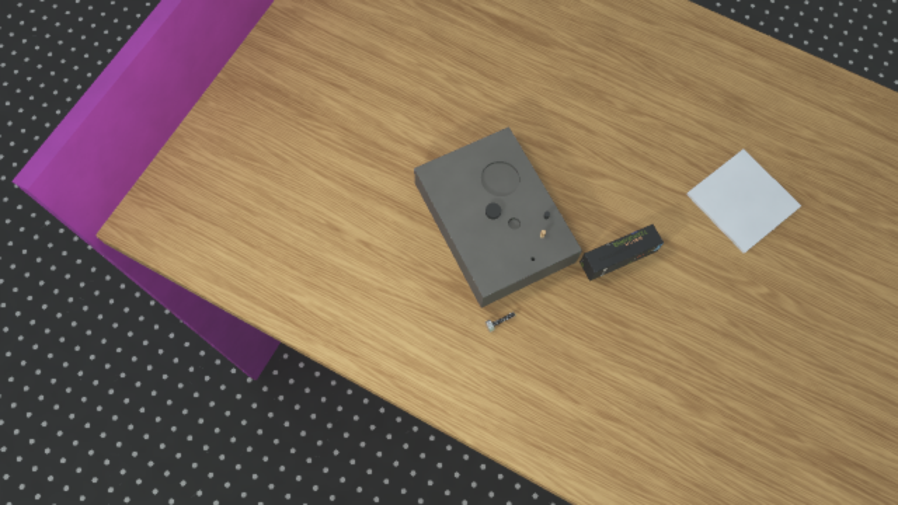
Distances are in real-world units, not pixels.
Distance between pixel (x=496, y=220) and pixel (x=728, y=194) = 307 mm
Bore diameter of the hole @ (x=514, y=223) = 15 mm
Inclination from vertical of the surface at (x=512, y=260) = 90°
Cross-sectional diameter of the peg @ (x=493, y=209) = 19 mm
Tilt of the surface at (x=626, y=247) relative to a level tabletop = 0°
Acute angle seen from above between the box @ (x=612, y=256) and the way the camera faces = 63°
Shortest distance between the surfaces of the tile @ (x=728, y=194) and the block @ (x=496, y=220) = 172 mm
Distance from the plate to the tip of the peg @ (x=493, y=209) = 7 mm
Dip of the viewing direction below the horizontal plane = 70°
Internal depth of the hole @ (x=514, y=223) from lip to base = 6 mm
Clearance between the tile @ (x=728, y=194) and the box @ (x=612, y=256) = 78 mm
